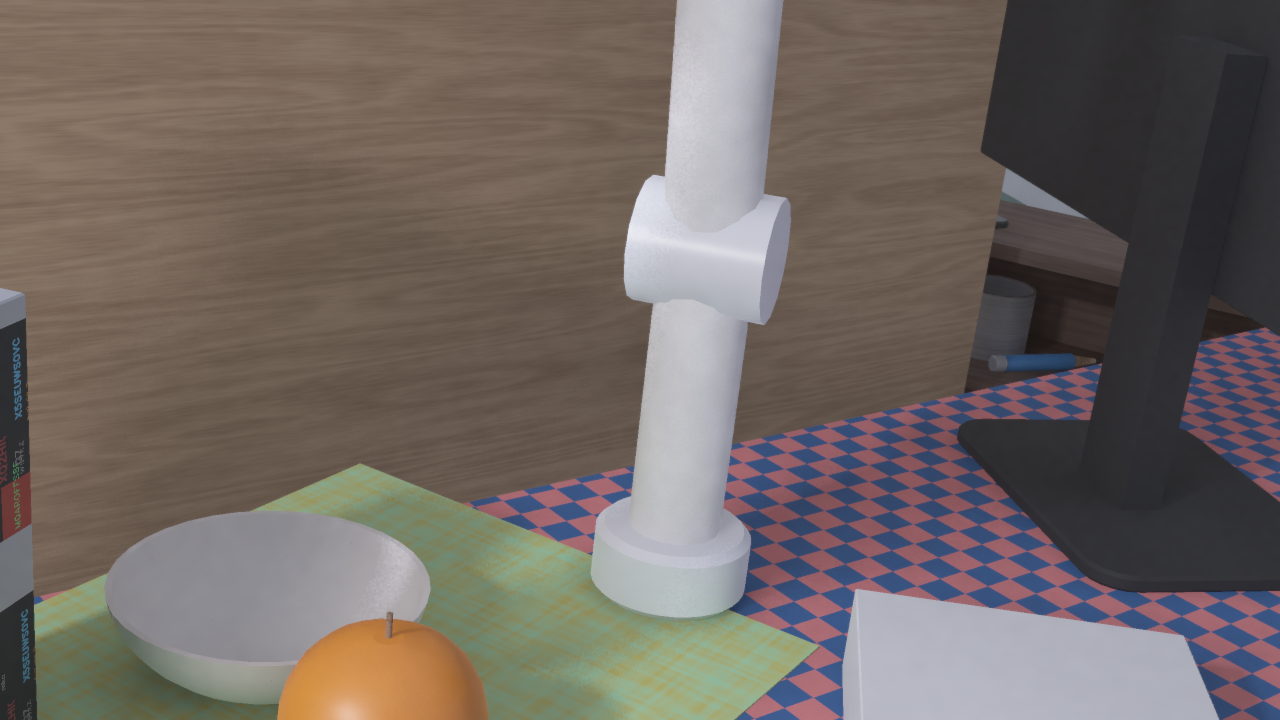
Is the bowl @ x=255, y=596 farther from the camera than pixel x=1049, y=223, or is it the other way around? Pixel x=1049, y=223
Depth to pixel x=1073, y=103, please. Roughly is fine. Roughly 108 cm
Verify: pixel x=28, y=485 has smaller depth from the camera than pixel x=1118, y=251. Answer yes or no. Yes
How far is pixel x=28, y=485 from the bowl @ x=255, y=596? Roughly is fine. Roughly 16 cm
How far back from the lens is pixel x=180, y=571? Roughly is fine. Roughly 75 cm
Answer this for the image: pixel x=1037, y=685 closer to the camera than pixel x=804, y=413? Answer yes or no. Yes
